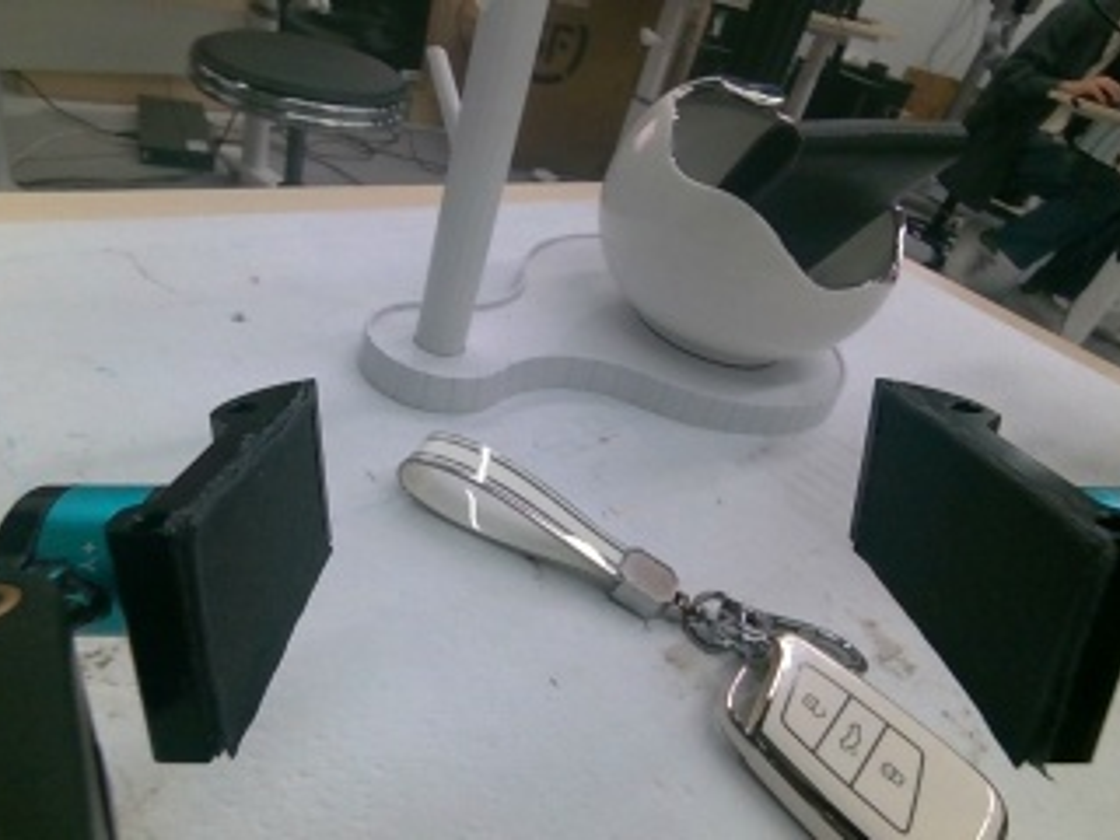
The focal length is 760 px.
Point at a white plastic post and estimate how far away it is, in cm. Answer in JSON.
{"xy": [470, 208], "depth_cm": 25.7}
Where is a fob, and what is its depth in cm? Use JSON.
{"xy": [862, 775], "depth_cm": 17.4}
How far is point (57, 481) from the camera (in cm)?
20.4
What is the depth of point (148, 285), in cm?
29.6
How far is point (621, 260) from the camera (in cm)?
32.2
